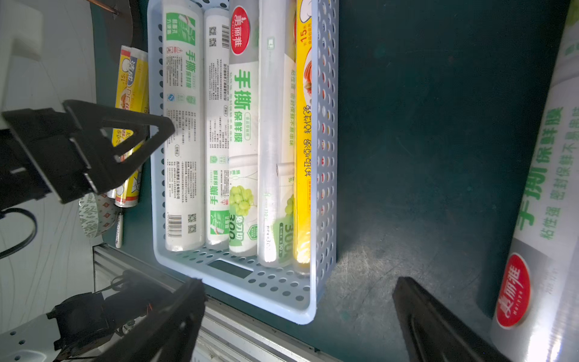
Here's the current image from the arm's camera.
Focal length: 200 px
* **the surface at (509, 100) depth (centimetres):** 17.0
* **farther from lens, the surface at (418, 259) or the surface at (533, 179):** surface at (418, 259)
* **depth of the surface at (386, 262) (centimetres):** 21.9
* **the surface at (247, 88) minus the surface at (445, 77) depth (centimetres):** 5.2
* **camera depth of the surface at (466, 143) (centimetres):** 18.4
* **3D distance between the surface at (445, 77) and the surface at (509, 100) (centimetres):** 5.2
